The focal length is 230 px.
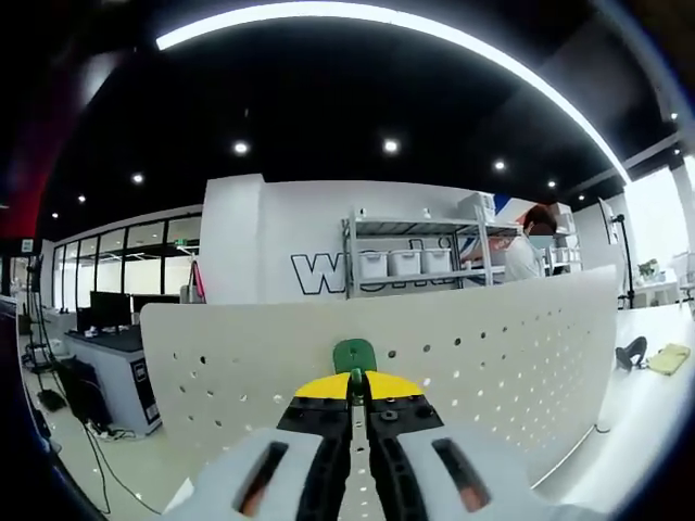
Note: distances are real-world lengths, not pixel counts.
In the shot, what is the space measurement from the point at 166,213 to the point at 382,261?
11.190ft

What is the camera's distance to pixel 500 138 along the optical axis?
2265 mm

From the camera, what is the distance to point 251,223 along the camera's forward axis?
7.459ft

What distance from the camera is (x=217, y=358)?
0.410 feet

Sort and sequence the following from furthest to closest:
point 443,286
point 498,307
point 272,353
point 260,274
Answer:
point 443,286 > point 260,274 > point 498,307 > point 272,353

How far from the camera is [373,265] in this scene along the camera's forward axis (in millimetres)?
2119

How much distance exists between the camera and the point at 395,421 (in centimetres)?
6.1

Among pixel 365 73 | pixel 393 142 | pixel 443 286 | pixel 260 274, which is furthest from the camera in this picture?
pixel 443 286

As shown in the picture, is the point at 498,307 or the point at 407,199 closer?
the point at 498,307

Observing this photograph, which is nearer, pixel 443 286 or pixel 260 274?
pixel 260 274

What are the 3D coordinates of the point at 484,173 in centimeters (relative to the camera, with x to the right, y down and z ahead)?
(207.4, -146.2, 297.6)

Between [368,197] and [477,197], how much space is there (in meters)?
1.415

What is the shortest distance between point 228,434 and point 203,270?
2.490 metres

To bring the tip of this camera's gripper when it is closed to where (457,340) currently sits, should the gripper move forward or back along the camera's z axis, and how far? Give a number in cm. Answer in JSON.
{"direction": "forward", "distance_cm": 2.6}

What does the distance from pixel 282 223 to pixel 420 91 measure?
7.032ft

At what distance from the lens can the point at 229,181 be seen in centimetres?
230.5

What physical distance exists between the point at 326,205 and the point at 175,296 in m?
2.449

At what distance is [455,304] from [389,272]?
2.067 m

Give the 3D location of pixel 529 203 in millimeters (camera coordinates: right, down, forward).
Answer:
(3515, -1244, 3462)

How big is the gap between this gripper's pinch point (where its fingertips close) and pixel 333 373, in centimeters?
2.4

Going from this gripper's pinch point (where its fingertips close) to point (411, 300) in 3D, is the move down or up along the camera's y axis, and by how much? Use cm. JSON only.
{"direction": "up", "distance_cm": 2.8}

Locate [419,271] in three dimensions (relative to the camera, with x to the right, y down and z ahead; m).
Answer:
(0.642, 0.058, 2.156)

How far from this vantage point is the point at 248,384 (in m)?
0.126

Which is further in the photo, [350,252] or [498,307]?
[350,252]

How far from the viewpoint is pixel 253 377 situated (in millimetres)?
127

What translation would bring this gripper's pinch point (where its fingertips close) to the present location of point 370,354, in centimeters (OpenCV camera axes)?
(1.3, 0.2, 0.5)

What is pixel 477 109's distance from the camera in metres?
1.874
